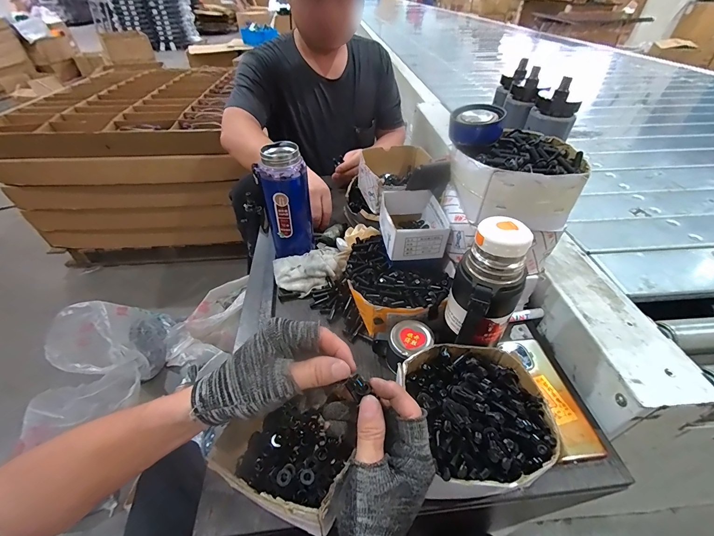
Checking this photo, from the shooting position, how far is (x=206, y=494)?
34.5cm

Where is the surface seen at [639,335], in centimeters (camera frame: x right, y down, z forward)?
(38.2, 9.2, 42.4)

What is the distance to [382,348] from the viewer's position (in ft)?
1.535

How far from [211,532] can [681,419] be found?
1.829 ft

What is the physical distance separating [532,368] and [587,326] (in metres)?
0.094

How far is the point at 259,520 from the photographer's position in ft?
1.081

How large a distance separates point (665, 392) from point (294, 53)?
1.059 meters

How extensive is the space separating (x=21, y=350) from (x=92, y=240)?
1.654 ft

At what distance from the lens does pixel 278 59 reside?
0.878 metres

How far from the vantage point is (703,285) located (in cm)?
50.6

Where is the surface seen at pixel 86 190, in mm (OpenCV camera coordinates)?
(-1100, -315, 1273)

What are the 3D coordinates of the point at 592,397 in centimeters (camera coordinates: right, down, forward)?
(31.7, 17.4, 42.1)

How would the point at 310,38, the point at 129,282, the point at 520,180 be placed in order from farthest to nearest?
1. the point at 129,282
2. the point at 310,38
3. the point at 520,180

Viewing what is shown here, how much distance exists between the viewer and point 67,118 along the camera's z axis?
3.927ft

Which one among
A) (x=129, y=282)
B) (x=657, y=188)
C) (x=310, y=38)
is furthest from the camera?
(x=129, y=282)

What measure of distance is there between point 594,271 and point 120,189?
5.257 feet

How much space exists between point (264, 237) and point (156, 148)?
0.861 m

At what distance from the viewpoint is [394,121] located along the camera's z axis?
103.9 cm

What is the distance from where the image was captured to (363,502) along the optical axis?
0.238 meters

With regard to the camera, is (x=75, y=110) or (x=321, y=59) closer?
(x=321, y=59)

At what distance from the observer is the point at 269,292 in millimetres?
569

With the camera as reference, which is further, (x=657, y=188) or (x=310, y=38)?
(x=310, y=38)

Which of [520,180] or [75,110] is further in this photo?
[75,110]
